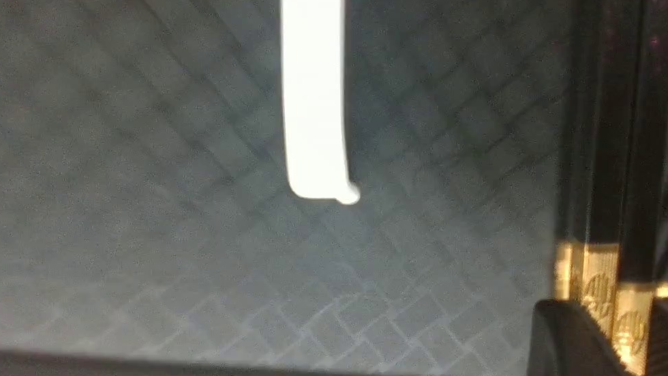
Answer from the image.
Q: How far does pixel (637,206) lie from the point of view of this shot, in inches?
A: 4.9 in.
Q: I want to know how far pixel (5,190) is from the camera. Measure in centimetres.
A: 15.2 cm.
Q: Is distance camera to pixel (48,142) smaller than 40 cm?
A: Yes.
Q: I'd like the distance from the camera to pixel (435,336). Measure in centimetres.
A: 16.8 cm.
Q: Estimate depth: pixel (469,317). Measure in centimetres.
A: 16.7 cm.
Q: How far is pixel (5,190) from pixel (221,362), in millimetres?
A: 68 mm.
